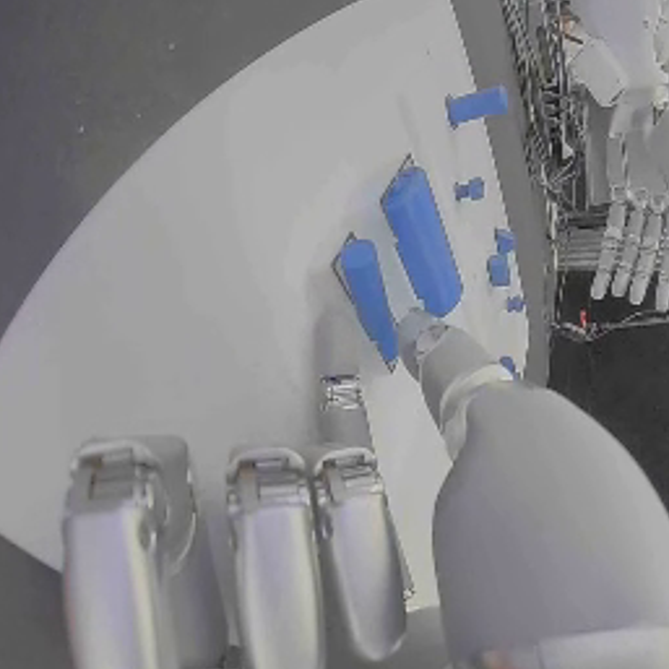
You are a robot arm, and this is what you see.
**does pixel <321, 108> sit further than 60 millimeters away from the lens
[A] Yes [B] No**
A

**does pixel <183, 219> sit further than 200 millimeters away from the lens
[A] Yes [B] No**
B

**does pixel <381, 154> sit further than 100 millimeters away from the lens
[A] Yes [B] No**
A

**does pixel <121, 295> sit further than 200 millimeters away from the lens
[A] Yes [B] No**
B

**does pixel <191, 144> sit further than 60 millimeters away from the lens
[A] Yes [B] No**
A

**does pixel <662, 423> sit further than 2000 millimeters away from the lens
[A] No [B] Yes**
A

